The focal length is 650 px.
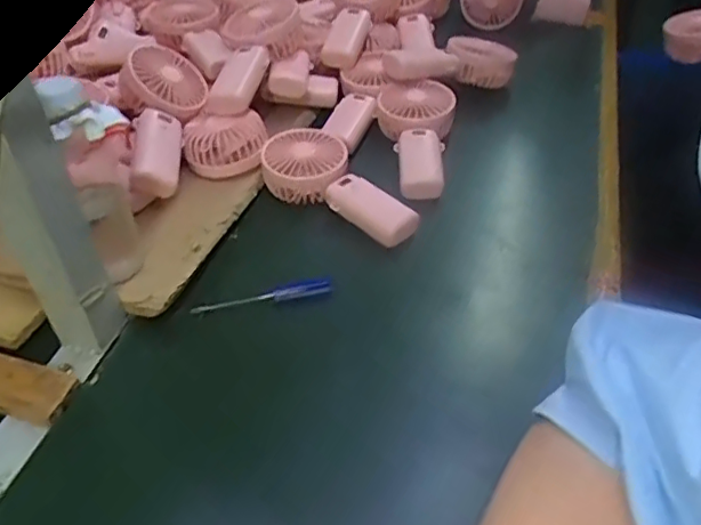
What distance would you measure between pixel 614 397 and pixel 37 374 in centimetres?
41.0

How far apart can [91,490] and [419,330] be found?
0.28m

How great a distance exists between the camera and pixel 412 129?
69.5cm

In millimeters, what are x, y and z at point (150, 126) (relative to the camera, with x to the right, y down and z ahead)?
(-194, -132, 630)

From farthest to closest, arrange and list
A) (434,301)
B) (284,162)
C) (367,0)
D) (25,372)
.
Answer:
(367,0)
(284,162)
(434,301)
(25,372)

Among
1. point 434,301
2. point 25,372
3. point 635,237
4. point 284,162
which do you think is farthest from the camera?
point 635,237

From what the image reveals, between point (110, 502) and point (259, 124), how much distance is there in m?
0.39

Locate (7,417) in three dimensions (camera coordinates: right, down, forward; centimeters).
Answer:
(-25.5, 11.5, 48.3)

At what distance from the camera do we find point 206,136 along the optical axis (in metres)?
0.65

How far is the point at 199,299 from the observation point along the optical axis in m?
0.56

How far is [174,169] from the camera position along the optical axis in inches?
24.58

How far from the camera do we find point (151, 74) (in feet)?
2.14

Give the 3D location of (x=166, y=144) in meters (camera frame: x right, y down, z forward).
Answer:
(-0.178, -0.114, 0.627)

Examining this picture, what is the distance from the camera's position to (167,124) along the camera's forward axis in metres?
0.64

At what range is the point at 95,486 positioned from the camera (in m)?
0.47

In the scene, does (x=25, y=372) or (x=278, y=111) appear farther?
(x=278, y=111)

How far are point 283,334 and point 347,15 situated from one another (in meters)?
0.45

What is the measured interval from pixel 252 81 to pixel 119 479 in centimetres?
41.3

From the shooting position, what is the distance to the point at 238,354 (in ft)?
1.78

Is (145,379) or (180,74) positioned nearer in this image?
(145,379)

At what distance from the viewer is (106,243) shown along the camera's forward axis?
519mm

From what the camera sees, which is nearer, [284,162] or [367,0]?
[284,162]

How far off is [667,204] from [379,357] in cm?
60.3
